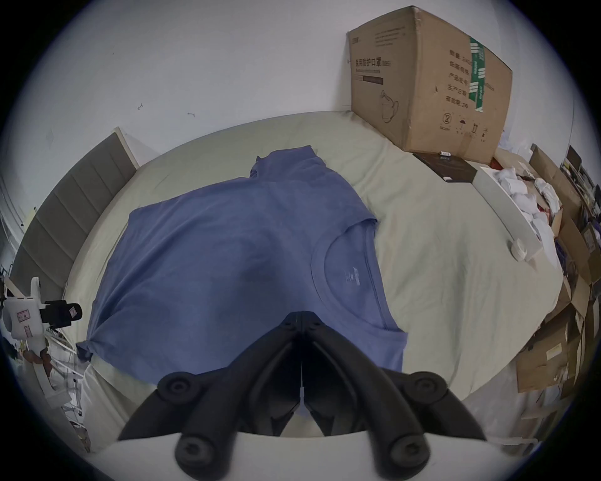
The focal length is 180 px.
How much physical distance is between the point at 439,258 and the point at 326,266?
0.186 metres

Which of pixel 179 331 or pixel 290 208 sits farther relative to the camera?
pixel 290 208

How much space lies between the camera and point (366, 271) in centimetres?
23.1

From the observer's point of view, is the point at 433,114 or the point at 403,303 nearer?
the point at 403,303

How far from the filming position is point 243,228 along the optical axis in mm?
301

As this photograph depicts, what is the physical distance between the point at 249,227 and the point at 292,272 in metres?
0.117

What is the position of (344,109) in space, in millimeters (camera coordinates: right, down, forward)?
(253, -759, 823)

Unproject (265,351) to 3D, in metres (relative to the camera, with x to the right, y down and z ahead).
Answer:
(-0.015, 0.049, 0.068)

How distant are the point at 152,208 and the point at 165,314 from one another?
35.9 centimetres

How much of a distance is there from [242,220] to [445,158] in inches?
25.84

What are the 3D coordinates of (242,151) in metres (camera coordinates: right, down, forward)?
(-0.198, -0.304, 0.537)

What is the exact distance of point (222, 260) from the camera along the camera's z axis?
0.875ft

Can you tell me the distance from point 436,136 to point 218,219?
674 mm

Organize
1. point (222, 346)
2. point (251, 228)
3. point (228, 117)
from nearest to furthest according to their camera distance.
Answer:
point (222, 346) → point (251, 228) → point (228, 117)

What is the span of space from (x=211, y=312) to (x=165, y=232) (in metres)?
0.240

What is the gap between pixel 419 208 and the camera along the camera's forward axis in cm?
29.4

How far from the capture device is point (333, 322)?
19.2cm

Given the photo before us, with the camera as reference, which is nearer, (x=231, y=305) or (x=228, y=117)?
(x=231, y=305)

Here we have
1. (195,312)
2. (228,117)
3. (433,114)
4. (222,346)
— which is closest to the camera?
(222,346)

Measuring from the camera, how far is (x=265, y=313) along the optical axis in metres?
0.209

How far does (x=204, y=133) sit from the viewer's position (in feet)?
2.777

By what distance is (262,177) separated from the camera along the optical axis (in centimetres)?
37.8

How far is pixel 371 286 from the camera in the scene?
218 millimetres
